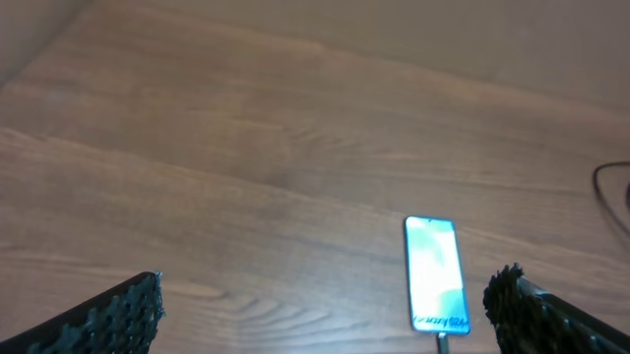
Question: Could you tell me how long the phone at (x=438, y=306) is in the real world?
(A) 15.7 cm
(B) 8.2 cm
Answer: (A)

